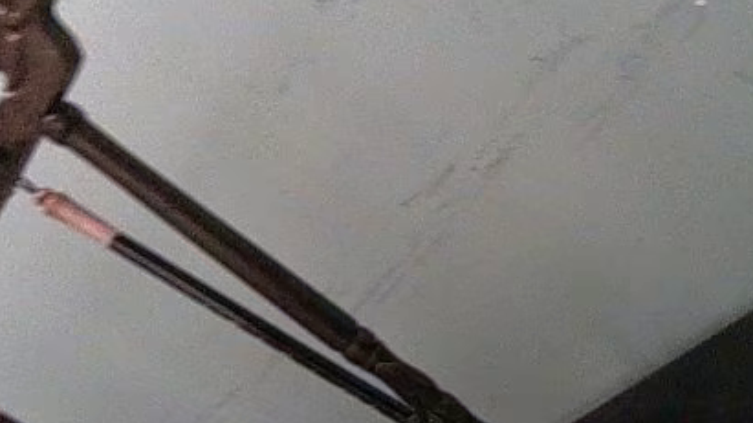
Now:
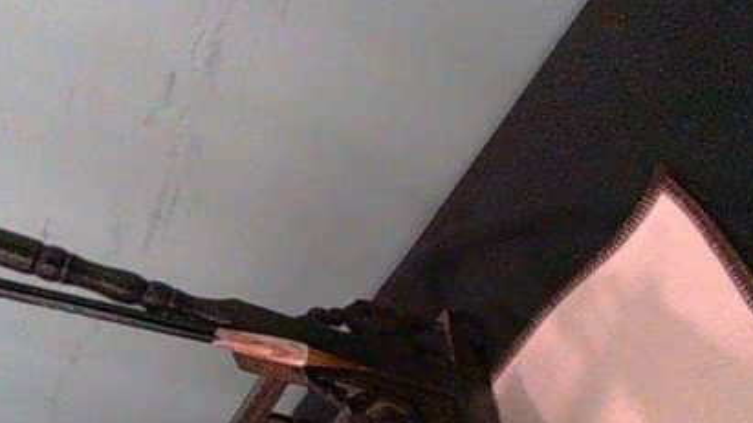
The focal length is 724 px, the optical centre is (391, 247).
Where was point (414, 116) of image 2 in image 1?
[670, 273]
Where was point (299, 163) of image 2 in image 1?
[534, 286]
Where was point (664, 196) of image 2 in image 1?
out of view
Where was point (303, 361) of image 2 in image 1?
out of view
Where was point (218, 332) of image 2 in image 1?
out of view
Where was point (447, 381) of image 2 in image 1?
out of view
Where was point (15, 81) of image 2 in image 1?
[300, 132]
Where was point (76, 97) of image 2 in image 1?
[349, 163]
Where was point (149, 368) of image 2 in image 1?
out of view
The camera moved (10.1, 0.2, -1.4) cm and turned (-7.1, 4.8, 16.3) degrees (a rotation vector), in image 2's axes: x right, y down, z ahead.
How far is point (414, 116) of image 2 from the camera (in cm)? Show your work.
Same point in image 1: (670, 273)
Lens distortion: small
Corrected for the turn = (670, 273) rotated by (7.1, -4.8, -16.3) degrees = (589, 115)
Parallax in x = 589 - 414 = 175 px
Pixels from centre = 589 - 391 = 198 px
Depth = (focal length * move right - pixels from centre * move ahead) / parallax = (724 * 10.1 - 198 * (-1.4)) / 175 = (7312.4 - (-277.2)) / 175 = 7589.6 / 175 = 43.4 cm
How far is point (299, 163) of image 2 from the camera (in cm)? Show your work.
Same point in image 1: (534, 286)
Lens distortion: small
Corrected for the turn = (534, 286) rotated by (7.1, -4.8, -16.3) degrees = (466, 165)
Parallax in x = 466 - 299 = 167 px
Pixels from centre = 466 - 391 = 75 px
Depth = (focal length * move right - pixels from centre * move ahead) / parallax = (724 * 10.1 - 75 * (-1.4)) / 167 = (7312.4 - (-105)) / 167 = 7417.4 / 167 = 44.4 cm
